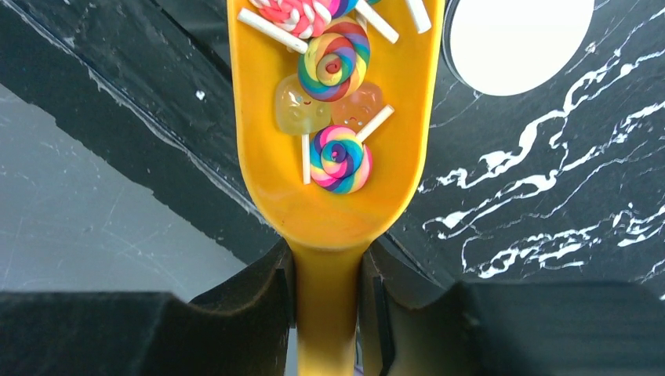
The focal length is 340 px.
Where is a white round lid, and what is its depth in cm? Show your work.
Position in the image: (516, 37)
Opposite edges: (449, 47), (578, 47)
Apparent size = 578 - 449 = 129 px
True size ≈ 7.9 cm
Distance = focal length · true size / apparent size = 340 · 7.9 / 129 = 20.8 cm
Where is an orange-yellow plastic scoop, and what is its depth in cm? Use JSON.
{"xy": [328, 223], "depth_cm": 11.6}
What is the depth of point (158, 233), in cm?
29.7
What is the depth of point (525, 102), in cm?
23.6
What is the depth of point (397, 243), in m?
0.31
